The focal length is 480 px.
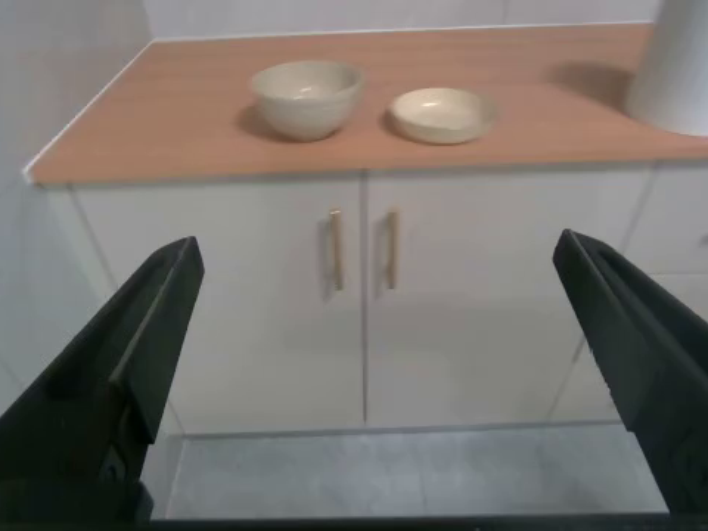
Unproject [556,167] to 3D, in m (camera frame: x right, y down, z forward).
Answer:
(0.260, -0.126, 0.620)

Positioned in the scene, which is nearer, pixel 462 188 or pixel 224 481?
pixel 462 188

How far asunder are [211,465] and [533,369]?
2.381ft

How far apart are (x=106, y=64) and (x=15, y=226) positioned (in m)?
0.36

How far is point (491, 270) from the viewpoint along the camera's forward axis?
737 millimetres

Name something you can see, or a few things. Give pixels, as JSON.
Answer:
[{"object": "bowl", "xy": [304, 98]}]

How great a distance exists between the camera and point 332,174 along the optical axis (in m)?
0.61

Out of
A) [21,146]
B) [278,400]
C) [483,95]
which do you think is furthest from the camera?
[278,400]

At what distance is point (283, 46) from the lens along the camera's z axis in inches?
36.96

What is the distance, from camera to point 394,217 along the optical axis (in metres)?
0.65

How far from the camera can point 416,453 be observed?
107.4 centimetres

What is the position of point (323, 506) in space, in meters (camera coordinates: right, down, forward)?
(-0.065, 0.511, 1.003)

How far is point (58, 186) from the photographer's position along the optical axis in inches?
23.13

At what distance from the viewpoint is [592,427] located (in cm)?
110.9

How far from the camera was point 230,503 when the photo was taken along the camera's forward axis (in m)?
1.01

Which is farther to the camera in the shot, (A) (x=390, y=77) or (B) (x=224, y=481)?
(B) (x=224, y=481)

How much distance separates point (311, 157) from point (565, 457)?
89.7 centimetres
